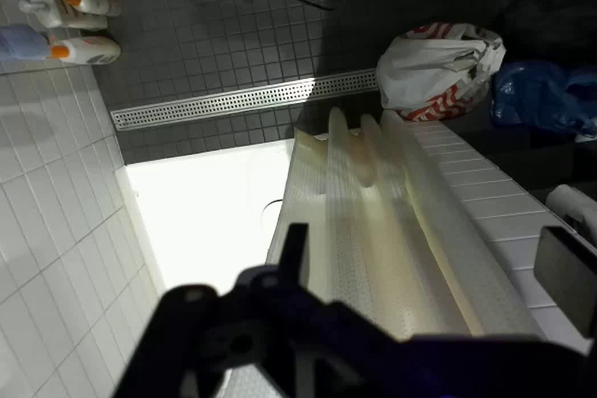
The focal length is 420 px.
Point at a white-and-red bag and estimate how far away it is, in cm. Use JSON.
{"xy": [440, 61], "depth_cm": 121.0}
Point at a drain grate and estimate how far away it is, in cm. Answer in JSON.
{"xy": [286, 93], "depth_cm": 144.5}
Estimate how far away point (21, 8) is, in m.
1.156
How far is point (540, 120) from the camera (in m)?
1.320
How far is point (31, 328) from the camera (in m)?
0.962
